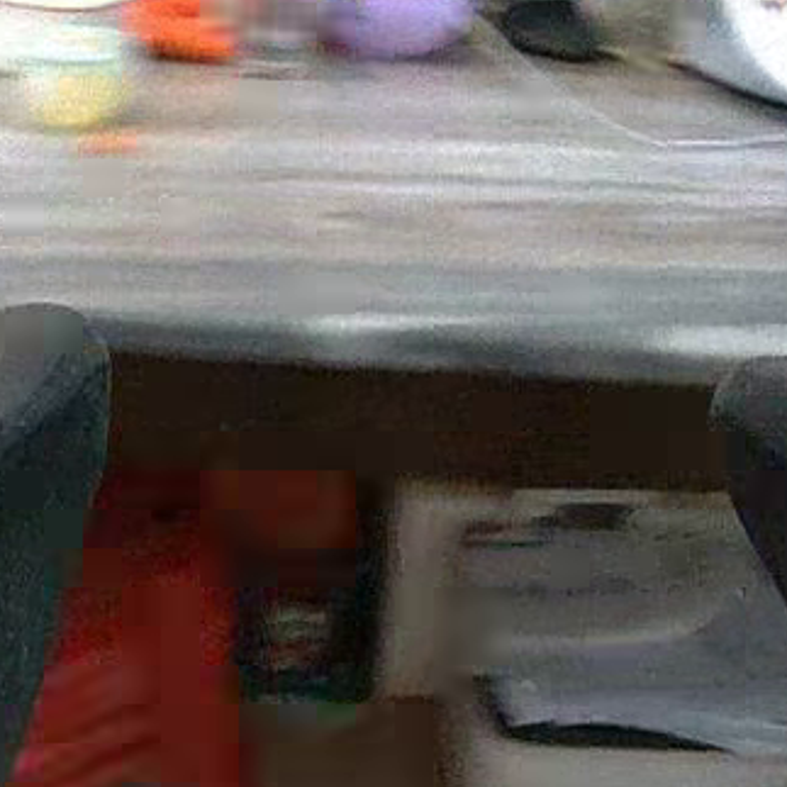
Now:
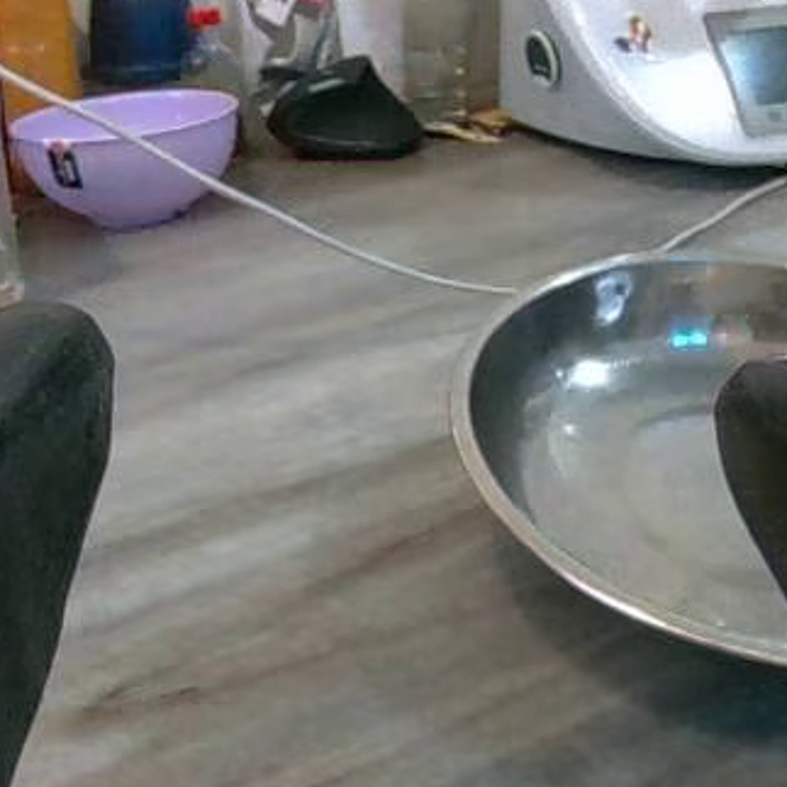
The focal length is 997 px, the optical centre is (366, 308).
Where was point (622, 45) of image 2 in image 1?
[766, 5]
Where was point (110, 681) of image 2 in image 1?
[351, 211]
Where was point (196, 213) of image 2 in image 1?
[426, 60]
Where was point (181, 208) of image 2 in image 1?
[419, 53]
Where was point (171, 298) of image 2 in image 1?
[403, 96]
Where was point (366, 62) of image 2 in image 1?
out of view
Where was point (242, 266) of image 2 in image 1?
[453, 92]
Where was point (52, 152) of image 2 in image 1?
out of view
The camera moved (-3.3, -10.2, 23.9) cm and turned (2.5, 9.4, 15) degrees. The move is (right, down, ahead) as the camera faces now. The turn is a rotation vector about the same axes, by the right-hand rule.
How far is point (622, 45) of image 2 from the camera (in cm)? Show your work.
Same point in image 1: (766, 5)
Lens distortion: small
Corrected for the turn = (766, 5) rotated by (-2.5, -9.4, -15) degrees = (504, -4)
Disparity in x = 504 − 622 = -118 px
Pixels from centre = 504 − 366 = 138 px
Depth = (focal length × move right − pixels from centre × move ahead) ÷ disparity = (997 × (-3.3) − 138 × 23.9) ÷ (-118) = (-3290.1 − 3298.2) ÷ (-118) = -6588.3 ÷ (-118) = 55.8 cm
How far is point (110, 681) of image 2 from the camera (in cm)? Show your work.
Same point in image 1: (351, 211)
Lens distortion: small
Corrected for the turn = (351, 211) rotated by (-2.5, -9.4, -15) degrees = (168, 282)
Disparity in y = 282 − 681 = -399 px
Pixels from centre = 282 − 308 = -26 px
Depth = (focal length × move down − pixels from centre × move ahead) ÷ disparity = (997 × (-10.2) − (-26) × 23.9) ÷ (-399) = (-10169.4 − (-621.4)) ÷ (-399) = -9548 ÷ (-399) = 23.9 cm
